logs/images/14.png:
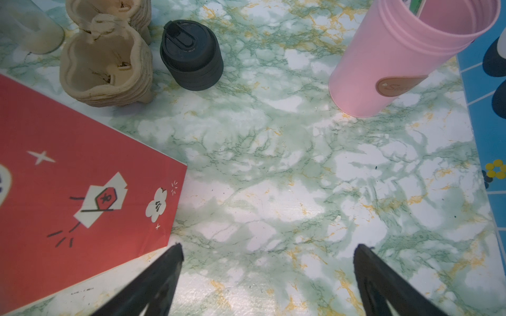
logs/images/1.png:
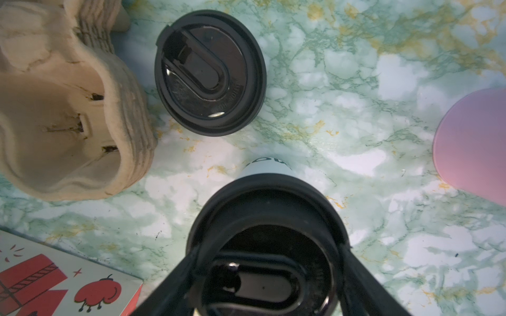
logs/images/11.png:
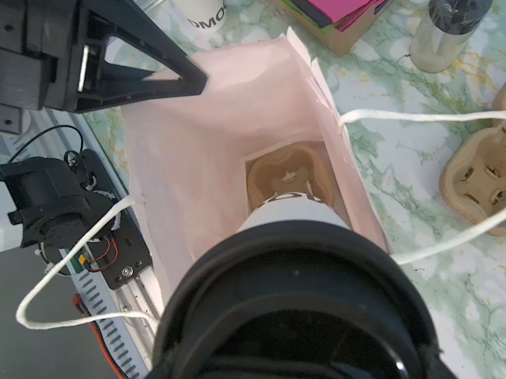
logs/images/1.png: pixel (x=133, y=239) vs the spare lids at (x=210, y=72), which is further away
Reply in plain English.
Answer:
Of pixel (x=133, y=239) and the spare lids at (x=210, y=72), the camera is farther from pixel (x=133, y=239).
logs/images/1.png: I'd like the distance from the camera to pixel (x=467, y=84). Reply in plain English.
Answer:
The estimated depth of pixel (x=467, y=84) from the camera is 18.3 centimeters.
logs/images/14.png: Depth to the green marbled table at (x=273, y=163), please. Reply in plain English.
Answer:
The green marbled table at (x=273, y=163) lies at roughly 27.8 centimeters from the camera.
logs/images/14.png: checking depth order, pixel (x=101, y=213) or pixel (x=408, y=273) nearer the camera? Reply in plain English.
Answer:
Of pixel (x=101, y=213) and pixel (x=408, y=273), the camera is closer to pixel (x=101, y=213).
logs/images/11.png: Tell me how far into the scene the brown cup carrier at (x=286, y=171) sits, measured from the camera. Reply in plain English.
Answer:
From the lens, the brown cup carrier at (x=286, y=171) is about 43.0 centimeters away.
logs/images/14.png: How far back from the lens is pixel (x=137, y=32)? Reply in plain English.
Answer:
The range from the camera to pixel (x=137, y=32) is 24.9 centimeters.
